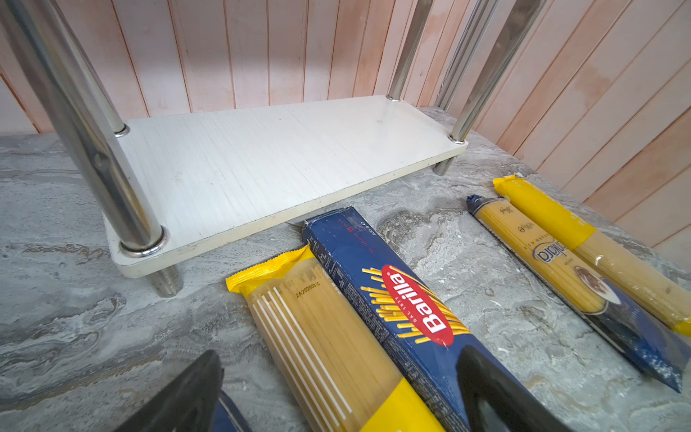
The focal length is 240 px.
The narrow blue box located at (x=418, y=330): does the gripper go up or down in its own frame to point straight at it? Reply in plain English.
For pointing at the narrow blue box located at (x=418, y=330), the required vertical shift in gripper coordinates is down.
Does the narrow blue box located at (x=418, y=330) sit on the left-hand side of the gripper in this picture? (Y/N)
N.
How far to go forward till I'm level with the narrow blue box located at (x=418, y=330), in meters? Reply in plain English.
Depth-wise, along the approach, the narrow blue box located at (x=418, y=330) lies in front of the fingers by 0.09 m.
